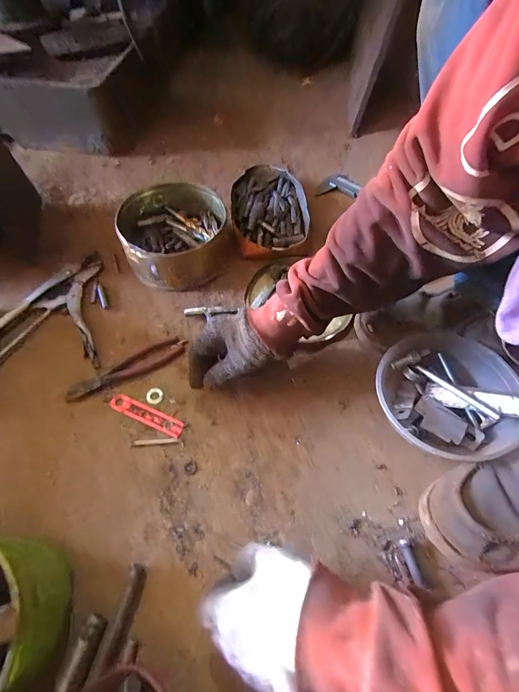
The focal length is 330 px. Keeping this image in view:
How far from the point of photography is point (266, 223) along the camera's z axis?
2.153 feet

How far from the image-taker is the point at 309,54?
42.05 inches

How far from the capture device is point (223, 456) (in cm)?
44.2

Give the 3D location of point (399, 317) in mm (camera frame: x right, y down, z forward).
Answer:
(208, -42, 498)

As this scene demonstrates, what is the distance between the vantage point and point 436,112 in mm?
280

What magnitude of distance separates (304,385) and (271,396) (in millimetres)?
53

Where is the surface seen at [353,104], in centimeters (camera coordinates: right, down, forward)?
(23.2, -59.8, 82.9)

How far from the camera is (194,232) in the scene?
620mm

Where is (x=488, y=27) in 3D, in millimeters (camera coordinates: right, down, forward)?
(163, -226, 238)

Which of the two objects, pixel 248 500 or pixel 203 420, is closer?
pixel 248 500

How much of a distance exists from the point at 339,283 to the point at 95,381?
365mm

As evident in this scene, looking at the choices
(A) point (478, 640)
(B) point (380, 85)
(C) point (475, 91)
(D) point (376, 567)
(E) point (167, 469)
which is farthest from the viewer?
(B) point (380, 85)

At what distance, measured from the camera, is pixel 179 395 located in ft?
1.596

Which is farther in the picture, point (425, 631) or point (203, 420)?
point (203, 420)

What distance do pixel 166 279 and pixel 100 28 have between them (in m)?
0.641

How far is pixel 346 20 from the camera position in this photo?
1.018 metres

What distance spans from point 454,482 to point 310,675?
236mm

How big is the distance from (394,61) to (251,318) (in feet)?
2.487

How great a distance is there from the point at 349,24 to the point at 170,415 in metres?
1.289

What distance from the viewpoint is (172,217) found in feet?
2.084

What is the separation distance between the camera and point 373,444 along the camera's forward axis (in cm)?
45.3

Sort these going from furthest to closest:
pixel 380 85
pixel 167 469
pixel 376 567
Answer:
pixel 380 85 → pixel 167 469 → pixel 376 567

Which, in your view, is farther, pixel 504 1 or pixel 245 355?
pixel 245 355
